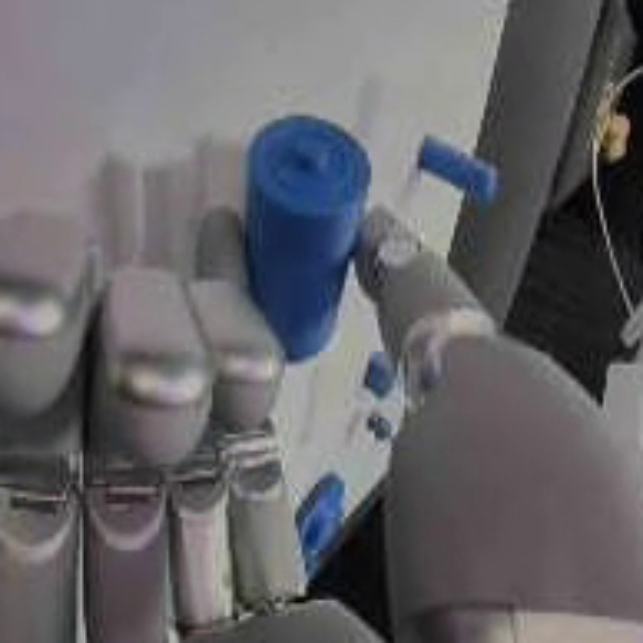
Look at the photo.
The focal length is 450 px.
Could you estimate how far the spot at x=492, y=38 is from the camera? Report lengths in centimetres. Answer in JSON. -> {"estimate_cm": 26.4}
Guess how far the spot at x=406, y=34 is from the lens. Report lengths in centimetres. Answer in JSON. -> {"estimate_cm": 18.8}
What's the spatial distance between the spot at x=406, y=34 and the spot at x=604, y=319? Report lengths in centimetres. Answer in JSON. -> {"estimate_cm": 213.5}
